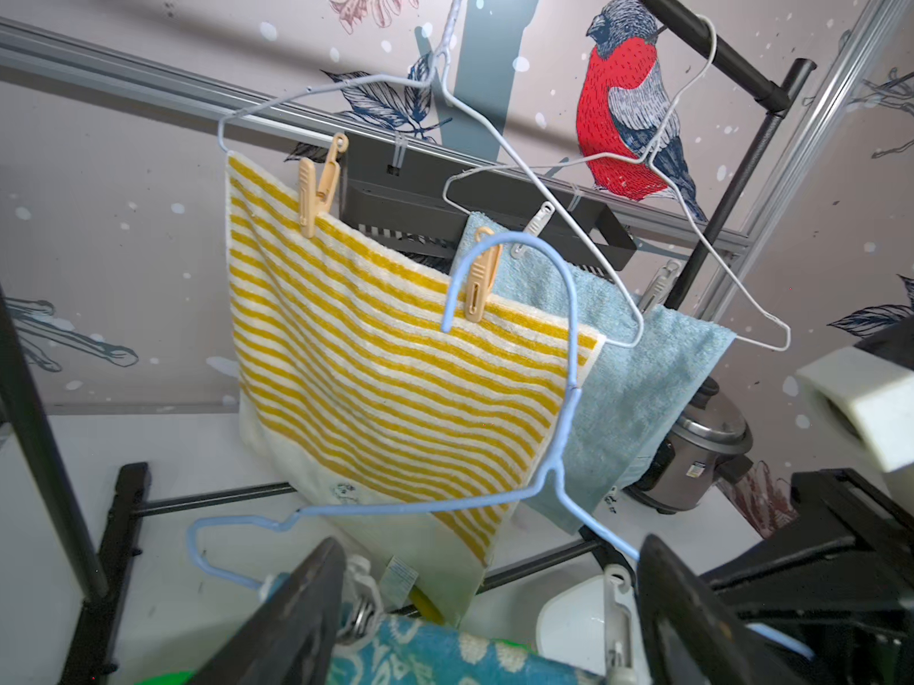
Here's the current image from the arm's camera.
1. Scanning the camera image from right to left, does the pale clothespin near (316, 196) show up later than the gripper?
yes
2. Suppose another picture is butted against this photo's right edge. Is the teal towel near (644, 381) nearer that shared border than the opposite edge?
yes
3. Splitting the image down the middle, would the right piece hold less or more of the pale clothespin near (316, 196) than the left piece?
less
